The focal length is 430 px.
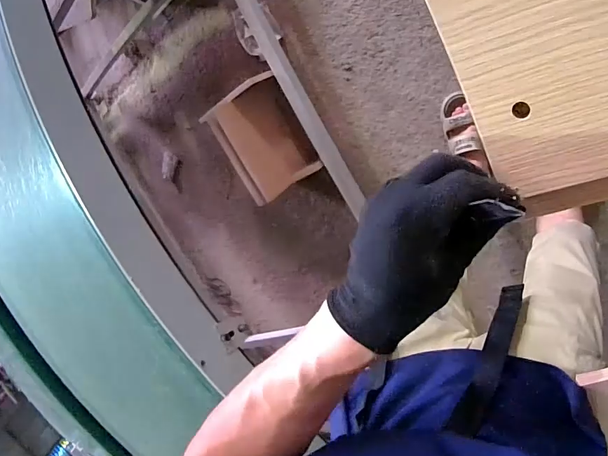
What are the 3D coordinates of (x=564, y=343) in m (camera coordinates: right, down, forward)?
(0.315, 0.150, 0.453)

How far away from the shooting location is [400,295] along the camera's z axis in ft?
0.838

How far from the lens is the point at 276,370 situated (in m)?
0.310

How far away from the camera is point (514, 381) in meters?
0.419

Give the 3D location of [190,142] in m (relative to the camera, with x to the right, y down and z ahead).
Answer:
(-0.443, -0.313, 1.588)

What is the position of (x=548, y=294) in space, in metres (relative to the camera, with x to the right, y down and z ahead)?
(0.331, 0.096, 0.524)

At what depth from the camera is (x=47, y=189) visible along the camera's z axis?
0.608 m

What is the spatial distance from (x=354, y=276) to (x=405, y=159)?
3.281 feet

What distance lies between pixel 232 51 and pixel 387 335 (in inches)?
50.01

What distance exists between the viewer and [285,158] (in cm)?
123.4

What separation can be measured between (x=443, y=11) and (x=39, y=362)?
65.77 inches

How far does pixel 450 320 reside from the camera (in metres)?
0.562

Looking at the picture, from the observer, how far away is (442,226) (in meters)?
0.238

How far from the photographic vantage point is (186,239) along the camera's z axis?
1.886 meters

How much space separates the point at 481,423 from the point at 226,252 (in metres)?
1.496

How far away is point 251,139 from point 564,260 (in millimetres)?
880

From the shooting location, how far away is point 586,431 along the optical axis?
1.167 ft
